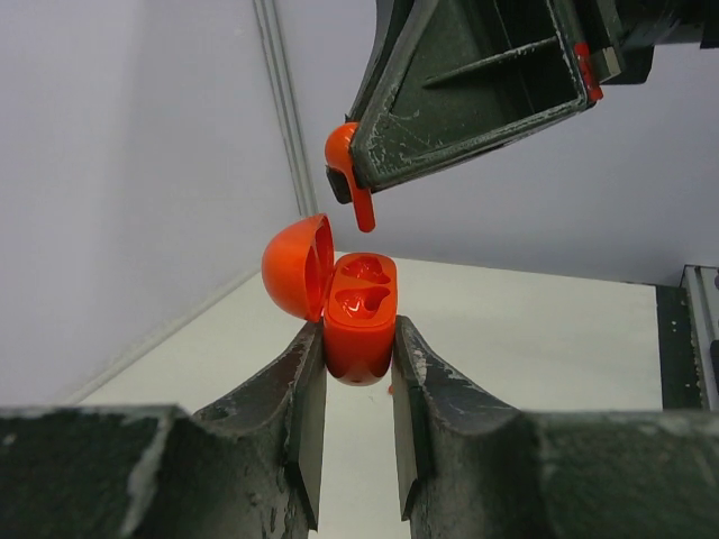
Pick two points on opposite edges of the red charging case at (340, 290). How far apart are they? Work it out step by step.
Physical size ≈ 4.7 cm
Opposite edges: (290, 226), (390, 354)
Size in pixels = √((390 − 290)² + (354 − 226)²) = 162 px
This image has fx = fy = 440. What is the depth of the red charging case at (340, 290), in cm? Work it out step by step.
Depth = focal length × physical size ÷ size in pixels = 440 × 4.7 ÷ 162 = 12.8 cm
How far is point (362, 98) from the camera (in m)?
0.145
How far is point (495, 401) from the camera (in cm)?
8.2
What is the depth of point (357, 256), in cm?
14.1
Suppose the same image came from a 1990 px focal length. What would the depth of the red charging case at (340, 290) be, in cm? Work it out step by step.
Depth = focal length × physical size ÷ size in pixels = 1990 × 4.7 ÷ 162 = 57.7 cm
